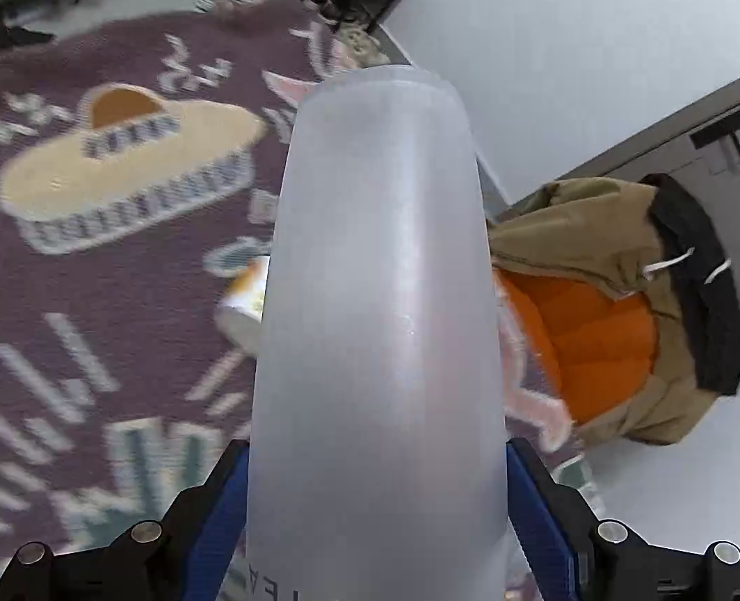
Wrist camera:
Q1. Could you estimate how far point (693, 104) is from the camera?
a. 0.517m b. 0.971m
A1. b.

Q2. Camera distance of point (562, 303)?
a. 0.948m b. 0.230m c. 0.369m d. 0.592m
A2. a.

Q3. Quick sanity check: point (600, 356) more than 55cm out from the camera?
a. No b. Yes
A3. b.

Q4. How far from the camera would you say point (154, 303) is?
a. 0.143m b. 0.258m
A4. b.

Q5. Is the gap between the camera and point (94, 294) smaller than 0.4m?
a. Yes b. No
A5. a.

